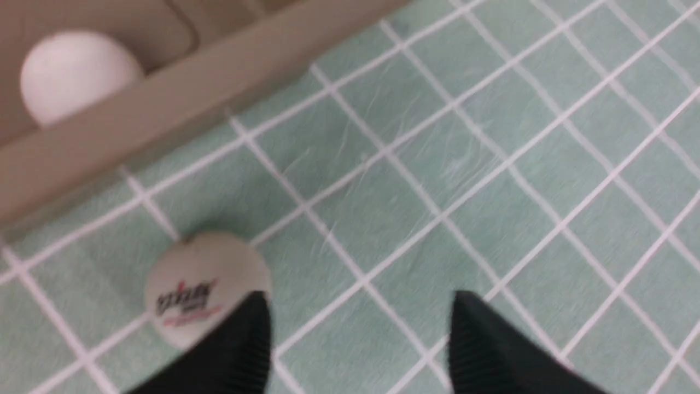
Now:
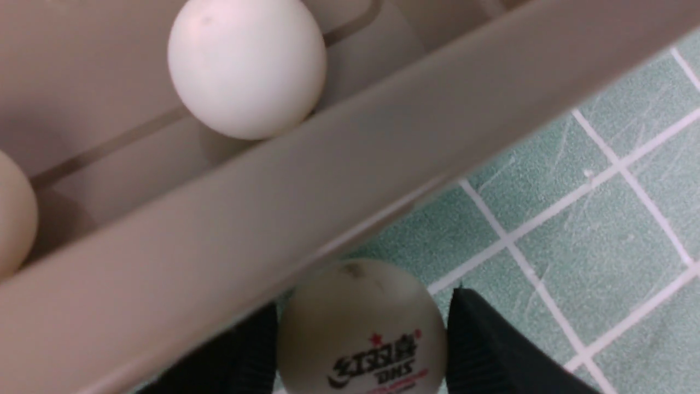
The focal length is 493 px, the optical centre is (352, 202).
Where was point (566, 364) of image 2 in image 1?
[351, 288]
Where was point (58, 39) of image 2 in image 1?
out of view
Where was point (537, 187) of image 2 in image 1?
[326, 169]
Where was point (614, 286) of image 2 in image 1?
[384, 232]
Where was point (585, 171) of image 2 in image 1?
[361, 156]
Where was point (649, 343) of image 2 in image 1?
[409, 268]
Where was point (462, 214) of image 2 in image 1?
[271, 191]
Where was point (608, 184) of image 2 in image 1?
[377, 163]
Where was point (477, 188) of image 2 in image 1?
[281, 172]
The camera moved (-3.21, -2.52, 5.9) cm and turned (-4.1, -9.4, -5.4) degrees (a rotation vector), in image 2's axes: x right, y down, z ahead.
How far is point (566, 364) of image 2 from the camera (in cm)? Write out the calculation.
Same point in image 1: (351, 288)
Lens distortion: small
Without the rotation = (351, 288) rotated by (4.1, 9.4, 5.4) degrees = (426, 256)
Disparity in x = 426 - 566 = -140 px
Pixels from centre = 426 - 352 = 74 px
Depth = (focal length * move right - pixels from centre * move ahead) / disparity = (493 * (-3.21) - 74 * 5.9) / (-140) = (-1582.53 - 436.6) / (-140) = -2019.13 / (-140) = 14.4 cm
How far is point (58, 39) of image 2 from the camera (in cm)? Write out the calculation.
Same point in image 1: out of view, so can't triangulate
Depth ~ 14.3 cm
